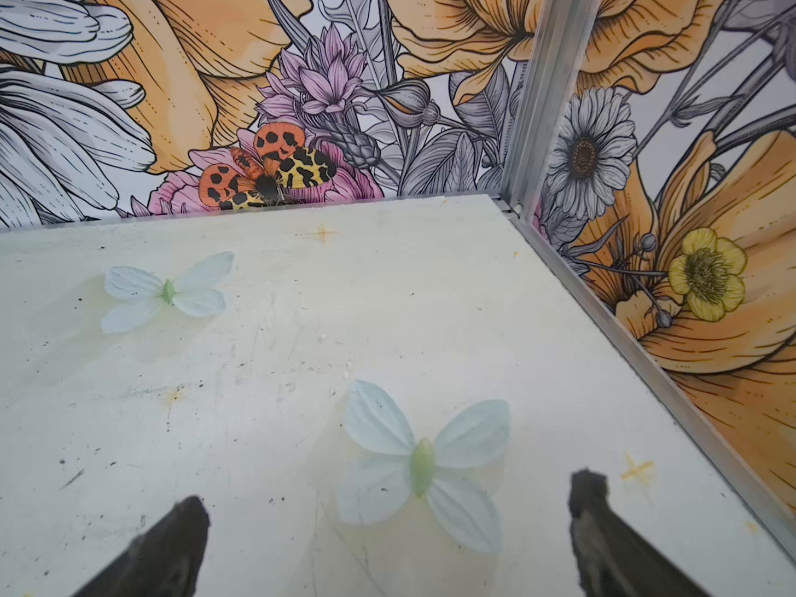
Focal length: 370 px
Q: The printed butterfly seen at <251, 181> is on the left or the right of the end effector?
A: Left
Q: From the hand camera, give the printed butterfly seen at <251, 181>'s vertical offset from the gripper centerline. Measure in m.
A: Up by 0.016m
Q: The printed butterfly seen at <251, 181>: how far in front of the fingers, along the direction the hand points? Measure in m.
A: 0.371m
